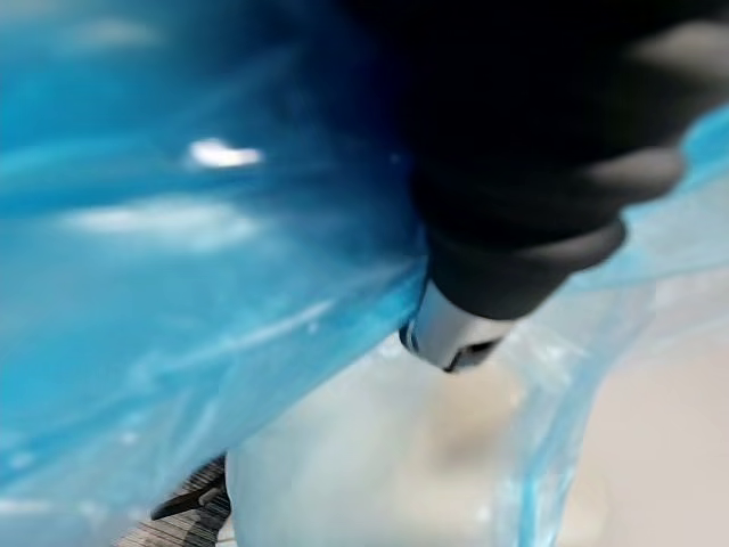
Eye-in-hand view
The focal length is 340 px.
the surface at (141, 220) further from lens than the surface at (109, 503)
Return a boolean.
False

What is the distance between the camera and the surface at (125, 458)? [centimetres]
10.5 centimetres

Looking at this photo, would you say the surface at (212, 156) is nearer to the camera than the surface at (281, 89)? Return a boolean.
True

Is it more than 4.8 centimetres from the camera to the surface at (517, 304)? Return a boolean.
True

What's the z-distance of the surface at (513, 279) from the camera? [centimetres]
6.9 centimetres

Report the point-to-point distance between the surface at (212, 156) and the surface at (125, 458). [centimetres]
9.6 centimetres

